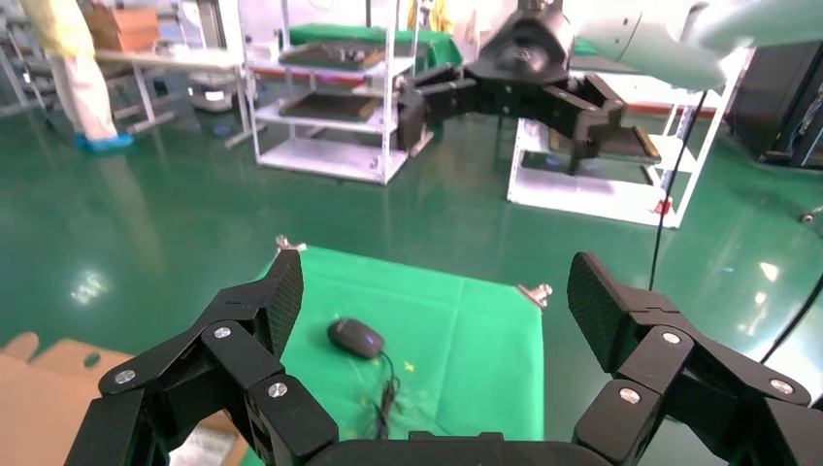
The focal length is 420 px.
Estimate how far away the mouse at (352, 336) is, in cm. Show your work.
Actual span ~ 9.6 cm
Edges: (330, 325), (381, 350)
Apparent span = sqrt((381 - 330)**2 + (350 - 325)**2) = 57 px
Depth = focal length * actual span / apparent span = 420 * 9.6 / 57 = 70.7 cm
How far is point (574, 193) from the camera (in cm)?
242.0
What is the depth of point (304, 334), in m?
0.741
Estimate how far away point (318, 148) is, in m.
2.865
